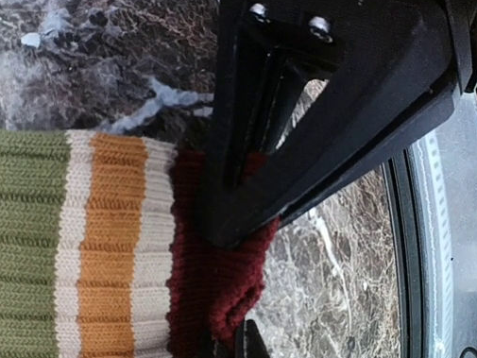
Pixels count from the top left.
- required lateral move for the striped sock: left
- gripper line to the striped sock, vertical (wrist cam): up by 3 cm
